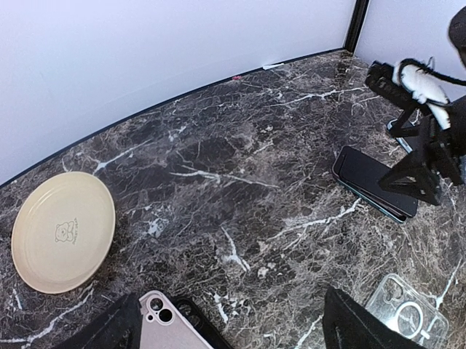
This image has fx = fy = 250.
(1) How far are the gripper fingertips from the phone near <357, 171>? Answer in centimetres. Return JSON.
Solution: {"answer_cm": 33.7}
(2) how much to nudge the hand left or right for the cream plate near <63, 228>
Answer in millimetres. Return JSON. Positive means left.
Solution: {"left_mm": 259}
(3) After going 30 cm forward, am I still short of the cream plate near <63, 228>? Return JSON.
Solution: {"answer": false}
